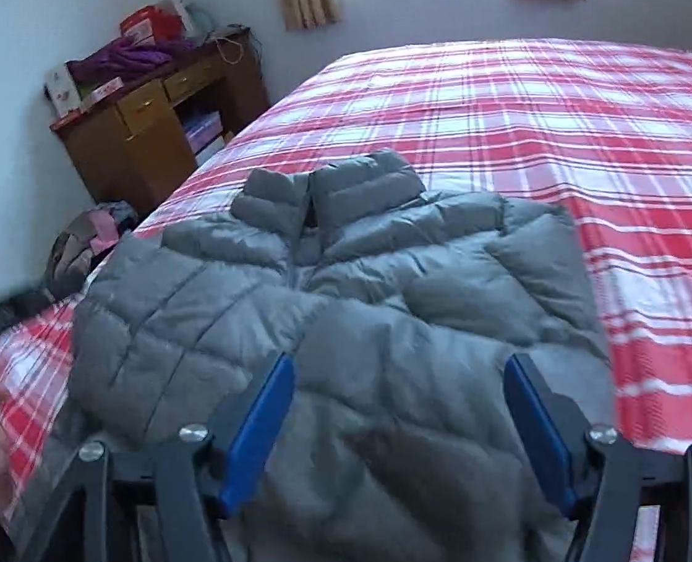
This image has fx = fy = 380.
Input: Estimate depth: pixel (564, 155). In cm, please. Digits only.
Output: 38.2
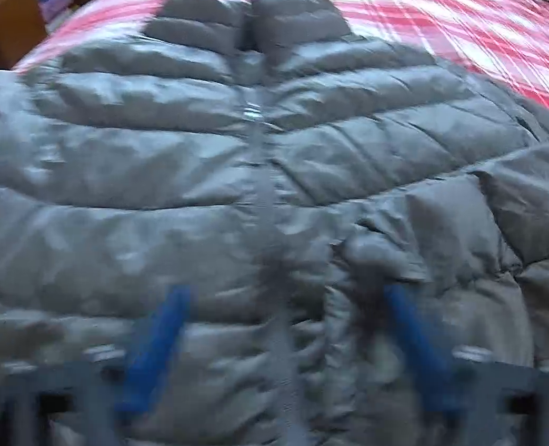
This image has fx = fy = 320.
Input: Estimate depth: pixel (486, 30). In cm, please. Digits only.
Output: 41.6
